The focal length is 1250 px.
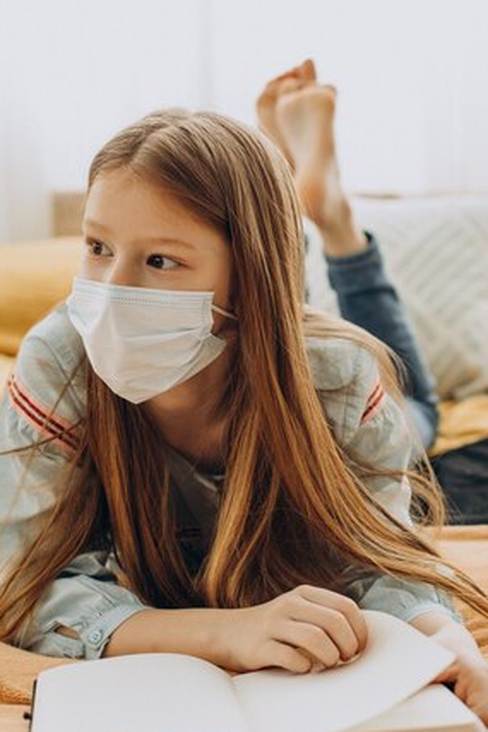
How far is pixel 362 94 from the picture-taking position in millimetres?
2790

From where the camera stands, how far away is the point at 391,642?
941mm

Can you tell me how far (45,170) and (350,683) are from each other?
2.21m

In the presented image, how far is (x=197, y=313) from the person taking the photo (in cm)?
112

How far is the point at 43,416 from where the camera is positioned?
117cm

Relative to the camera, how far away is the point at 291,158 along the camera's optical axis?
2008 mm

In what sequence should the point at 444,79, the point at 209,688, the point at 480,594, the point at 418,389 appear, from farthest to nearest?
the point at 444,79 > the point at 418,389 > the point at 480,594 > the point at 209,688

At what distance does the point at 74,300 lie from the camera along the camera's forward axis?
1161 millimetres

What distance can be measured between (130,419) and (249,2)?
5.96 feet

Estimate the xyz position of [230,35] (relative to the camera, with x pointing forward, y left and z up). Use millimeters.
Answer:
(2812, 31, 750)

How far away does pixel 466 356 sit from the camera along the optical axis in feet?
7.48

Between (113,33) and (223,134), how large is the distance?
1816mm

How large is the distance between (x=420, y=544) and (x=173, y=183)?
408 mm

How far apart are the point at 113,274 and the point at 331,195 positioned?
2.75 feet

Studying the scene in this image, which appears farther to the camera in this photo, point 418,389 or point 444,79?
point 444,79

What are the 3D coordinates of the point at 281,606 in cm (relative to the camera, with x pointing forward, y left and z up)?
(97, -3, -19)

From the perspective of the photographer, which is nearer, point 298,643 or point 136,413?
point 298,643

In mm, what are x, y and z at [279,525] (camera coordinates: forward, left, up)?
(1193, -34, -153)

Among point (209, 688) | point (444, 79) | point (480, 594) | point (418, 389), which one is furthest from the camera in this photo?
point (444, 79)

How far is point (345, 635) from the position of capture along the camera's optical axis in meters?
0.93

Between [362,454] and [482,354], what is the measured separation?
1126 mm

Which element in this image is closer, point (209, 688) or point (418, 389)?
point (209, 688)

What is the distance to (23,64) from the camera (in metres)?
2.88
